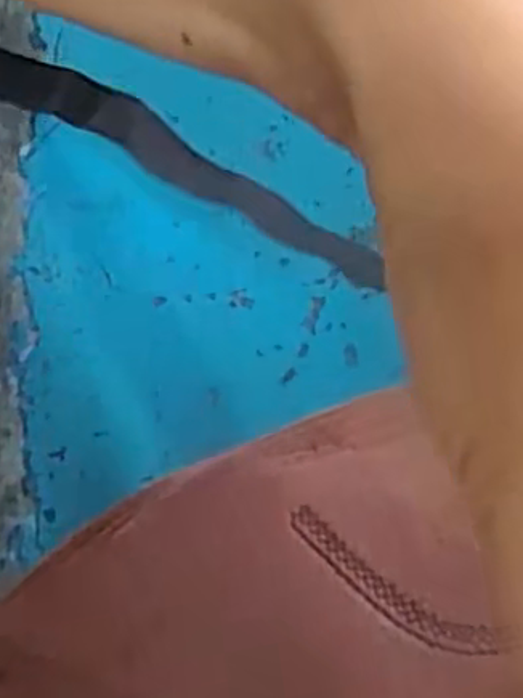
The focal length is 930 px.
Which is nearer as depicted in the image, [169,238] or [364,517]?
[364,517]

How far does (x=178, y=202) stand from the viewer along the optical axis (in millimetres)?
247

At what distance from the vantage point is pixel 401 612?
7.31 inches

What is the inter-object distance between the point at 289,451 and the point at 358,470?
0.051 ft

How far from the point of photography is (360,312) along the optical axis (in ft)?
0.764

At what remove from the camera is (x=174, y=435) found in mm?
231

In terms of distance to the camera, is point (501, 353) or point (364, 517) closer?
point (501, 353)

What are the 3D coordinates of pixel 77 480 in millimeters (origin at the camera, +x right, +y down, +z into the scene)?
(-43, 30, 230)

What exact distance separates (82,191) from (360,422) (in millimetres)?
103

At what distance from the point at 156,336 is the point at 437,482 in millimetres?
83

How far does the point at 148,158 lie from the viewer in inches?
8.46

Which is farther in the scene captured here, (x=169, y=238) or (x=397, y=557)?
(x=169, y=238)

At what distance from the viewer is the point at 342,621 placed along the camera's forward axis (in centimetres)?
18.6

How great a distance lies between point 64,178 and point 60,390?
59 millimetres

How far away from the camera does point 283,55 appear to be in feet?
0.414

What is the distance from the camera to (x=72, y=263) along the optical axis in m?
0.247

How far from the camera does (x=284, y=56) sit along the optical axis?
12.6 cm

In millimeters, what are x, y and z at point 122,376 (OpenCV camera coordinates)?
(-34, 6, 237)

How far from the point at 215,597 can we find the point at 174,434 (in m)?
0.051

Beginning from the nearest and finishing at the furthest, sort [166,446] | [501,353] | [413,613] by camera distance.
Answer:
[501,353], [413,613], [166,446]

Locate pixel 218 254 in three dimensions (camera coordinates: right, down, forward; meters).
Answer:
(-0.011, -0.025, 0.241)

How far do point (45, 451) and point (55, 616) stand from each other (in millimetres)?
49

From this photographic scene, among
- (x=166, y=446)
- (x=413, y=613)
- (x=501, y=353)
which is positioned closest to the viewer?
(x=501, y=353)
